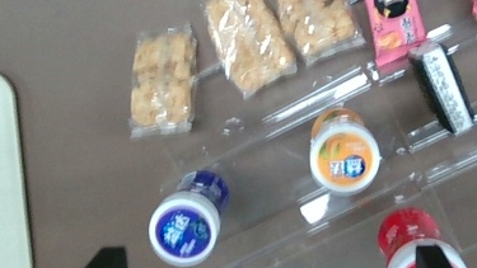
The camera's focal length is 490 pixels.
- How broad is the lid at (183, 226)? Round it.
- 0.06 meters
- Please report the distance between the lens and the lid at (183, 226). Round it.
- 0.39 meters
